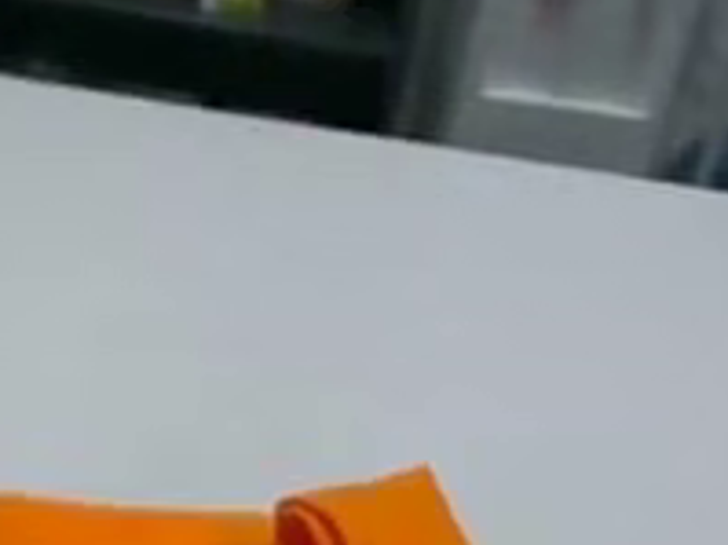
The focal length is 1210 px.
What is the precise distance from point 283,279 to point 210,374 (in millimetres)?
74

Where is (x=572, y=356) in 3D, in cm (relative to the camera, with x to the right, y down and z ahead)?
(8.5, 3.5, 48.6)

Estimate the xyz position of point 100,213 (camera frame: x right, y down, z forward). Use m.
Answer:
(-0.110, -0.023, 0.523)

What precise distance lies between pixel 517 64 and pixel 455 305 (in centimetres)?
119.0

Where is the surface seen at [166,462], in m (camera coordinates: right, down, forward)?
(-0.064, 0.062, 0.393)

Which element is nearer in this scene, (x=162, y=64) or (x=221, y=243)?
(x=221, y=243)

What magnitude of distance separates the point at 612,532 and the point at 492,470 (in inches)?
1.86

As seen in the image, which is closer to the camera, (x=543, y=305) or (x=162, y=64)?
(x=543, y=305)

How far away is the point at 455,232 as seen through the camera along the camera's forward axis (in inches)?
21.99

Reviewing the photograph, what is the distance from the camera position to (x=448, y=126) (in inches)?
66.58

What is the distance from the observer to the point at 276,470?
1.305ft

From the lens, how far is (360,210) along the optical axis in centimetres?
56.4

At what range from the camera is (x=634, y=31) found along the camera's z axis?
5.369ft

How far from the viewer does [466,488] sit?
405 millimetres

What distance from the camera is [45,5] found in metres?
1.679

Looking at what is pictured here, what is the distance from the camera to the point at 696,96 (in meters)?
1.951

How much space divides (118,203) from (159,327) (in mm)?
93

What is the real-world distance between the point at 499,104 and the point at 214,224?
3.842 feet

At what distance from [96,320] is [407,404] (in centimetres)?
12.0

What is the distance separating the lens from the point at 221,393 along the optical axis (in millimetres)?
429
